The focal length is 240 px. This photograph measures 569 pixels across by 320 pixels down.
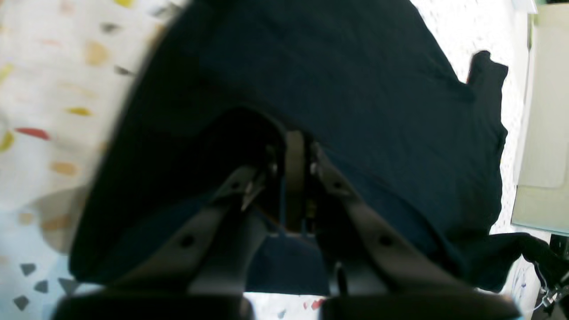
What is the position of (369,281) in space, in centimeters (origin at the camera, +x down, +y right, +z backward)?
(3.0, 2.0, -6.1)

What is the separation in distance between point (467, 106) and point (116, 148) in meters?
0.47

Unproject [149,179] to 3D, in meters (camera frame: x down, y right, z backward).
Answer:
(0.009, -0.075, -0.129)

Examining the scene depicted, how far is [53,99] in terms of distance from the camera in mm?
114

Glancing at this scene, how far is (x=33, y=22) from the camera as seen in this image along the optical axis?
10.8 cm

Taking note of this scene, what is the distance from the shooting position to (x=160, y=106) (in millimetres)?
131

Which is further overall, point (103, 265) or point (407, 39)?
point (407, 39)

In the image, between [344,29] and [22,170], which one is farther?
[344,29]

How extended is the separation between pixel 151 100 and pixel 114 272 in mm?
91

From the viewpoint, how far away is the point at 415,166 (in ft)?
1.03

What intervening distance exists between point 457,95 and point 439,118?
0.210ft

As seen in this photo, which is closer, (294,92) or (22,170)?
(22,170)

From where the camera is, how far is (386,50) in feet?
0.86

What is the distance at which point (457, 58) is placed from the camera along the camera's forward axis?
359 mm

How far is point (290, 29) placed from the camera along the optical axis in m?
0.18

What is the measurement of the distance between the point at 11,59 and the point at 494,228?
784 mm

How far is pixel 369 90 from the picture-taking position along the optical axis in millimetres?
248
